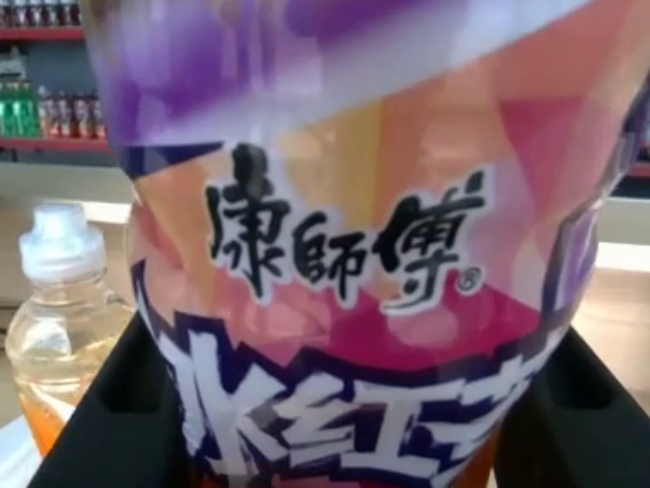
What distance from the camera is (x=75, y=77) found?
81.28 inches

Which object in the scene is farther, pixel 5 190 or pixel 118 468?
pixel 5 190

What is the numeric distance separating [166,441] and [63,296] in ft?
0.685

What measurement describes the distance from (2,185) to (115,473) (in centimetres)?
59.1

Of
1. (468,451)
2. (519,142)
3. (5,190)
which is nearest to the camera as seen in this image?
(519,142)

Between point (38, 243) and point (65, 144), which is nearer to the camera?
point (38, 243)

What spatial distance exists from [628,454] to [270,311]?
2.04 inches

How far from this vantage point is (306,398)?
6.4cm

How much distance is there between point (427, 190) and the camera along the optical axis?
0.054 meters

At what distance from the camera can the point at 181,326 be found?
6.5 centimetres

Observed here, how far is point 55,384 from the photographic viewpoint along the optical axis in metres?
0.256

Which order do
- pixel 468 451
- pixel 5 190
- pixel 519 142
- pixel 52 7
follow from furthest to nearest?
pixel 52 7 > pixel 5 190 > pixel 468 451 > pixel 519 142

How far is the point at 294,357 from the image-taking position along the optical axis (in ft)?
0.203

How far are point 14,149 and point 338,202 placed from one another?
238.9cm

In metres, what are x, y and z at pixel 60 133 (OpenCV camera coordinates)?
(-0.954, -0.397, 2.001)

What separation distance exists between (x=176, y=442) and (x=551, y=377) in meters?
0.058

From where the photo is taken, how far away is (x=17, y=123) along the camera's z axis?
1974mm

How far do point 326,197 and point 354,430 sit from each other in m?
0.030

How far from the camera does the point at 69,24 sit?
1880mm

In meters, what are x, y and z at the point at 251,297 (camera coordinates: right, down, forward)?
(-0.008, 0.006, 0.060)

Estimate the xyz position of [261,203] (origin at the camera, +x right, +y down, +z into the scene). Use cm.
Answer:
(-0.6, -0.4, 5.5)

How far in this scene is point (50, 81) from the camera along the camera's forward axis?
6.860ft

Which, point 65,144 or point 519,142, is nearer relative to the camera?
point 519,142
